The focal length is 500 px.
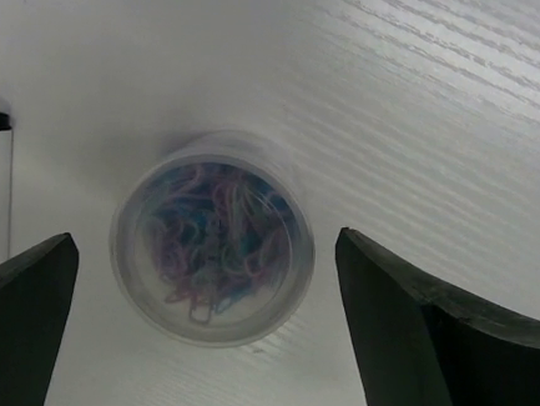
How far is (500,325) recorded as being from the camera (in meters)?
0.08

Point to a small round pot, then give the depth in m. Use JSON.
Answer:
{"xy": [211, 237], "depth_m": 0.148}

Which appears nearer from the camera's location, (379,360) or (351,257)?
(379,360)

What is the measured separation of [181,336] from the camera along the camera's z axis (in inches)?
5.84

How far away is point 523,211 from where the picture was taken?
0.652 ft

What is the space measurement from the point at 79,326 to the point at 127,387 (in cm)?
3.5

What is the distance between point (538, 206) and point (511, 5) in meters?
0.08

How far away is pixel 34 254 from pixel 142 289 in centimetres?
3.9

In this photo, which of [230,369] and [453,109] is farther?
[230,369]

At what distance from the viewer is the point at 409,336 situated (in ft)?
0.32

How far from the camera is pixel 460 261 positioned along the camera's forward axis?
0.20m

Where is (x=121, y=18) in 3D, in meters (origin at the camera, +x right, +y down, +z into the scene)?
(-0.056, -0.070, 0.179)

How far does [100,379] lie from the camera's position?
0.706ft

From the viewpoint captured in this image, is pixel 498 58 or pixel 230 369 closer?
pixel 498 58

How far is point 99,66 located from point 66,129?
0.03 m

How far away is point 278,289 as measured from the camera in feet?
0.50

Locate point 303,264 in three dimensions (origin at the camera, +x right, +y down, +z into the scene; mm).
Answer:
(10, 18, 150)

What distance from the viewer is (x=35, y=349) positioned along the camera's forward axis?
0.11 meters
